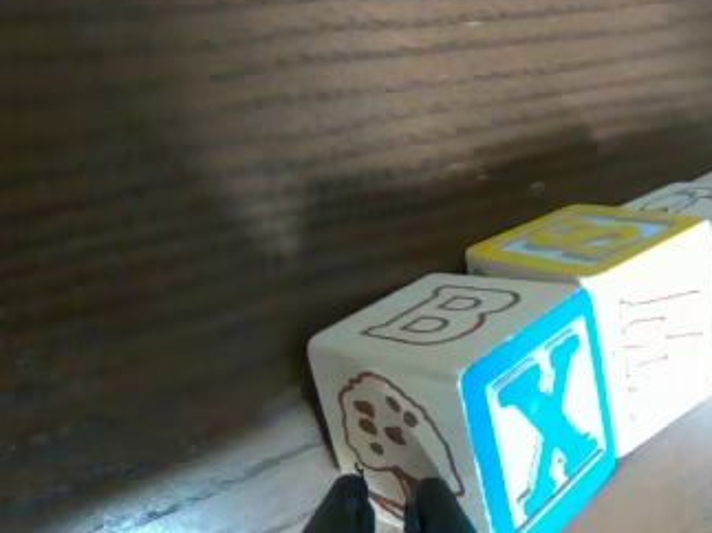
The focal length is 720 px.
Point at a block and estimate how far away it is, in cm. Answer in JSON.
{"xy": [457, 371], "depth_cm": 8.5}
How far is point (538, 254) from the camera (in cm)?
11.3
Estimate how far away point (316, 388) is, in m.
0.11
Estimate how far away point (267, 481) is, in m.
0.11
